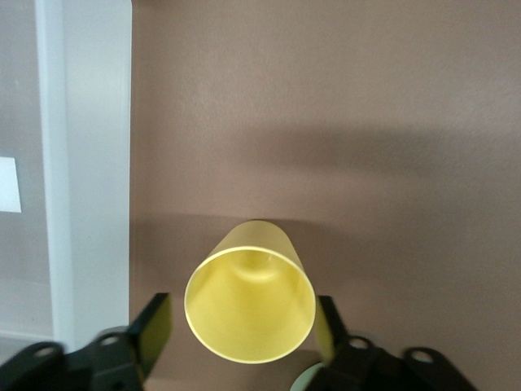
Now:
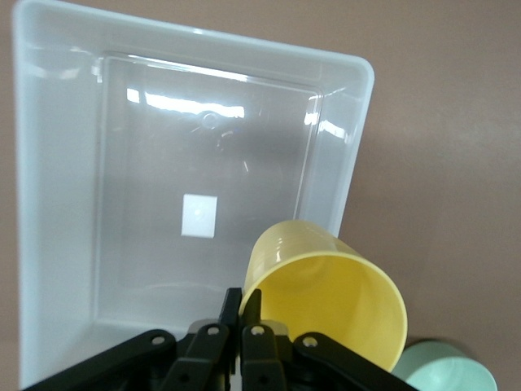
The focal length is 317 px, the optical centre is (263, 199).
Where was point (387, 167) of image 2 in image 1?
[244, 106]
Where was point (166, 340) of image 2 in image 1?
on the gripper
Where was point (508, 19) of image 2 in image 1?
out of view
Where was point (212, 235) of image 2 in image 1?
[18, 210]
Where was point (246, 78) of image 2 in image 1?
out of view
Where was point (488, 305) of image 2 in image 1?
[426, 309]
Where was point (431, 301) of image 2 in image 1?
[338, 304]
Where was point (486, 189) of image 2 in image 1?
[402, 135]
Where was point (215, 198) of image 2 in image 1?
[11, 160]
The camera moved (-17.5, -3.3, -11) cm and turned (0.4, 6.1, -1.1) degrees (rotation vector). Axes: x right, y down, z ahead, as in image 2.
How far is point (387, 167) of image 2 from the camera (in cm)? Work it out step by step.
Match in image 1: (244, 106)
Lens distortion: small
Corrected for the turn = (244, 106) rotated by (-0.4, -6.1, 1.1) degrees = (212, 107)
Disparity in x = 212 - 387 = -175 px
Pixels from centre = 212 - 263 = -51 px
Depth = (focal length * move right - pixels from centre * move ahead) / disparity = (317 * (-17.5) - (-51) * (-11)) / (-175) = (-5547.5 - 561) / (-175) = -6108.5 / (-175) = 34.9 cm
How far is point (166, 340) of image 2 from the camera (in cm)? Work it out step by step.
Match in image 1: it moves with the camera, so can't triangulate
Estimated depth ~ 11.0 cm
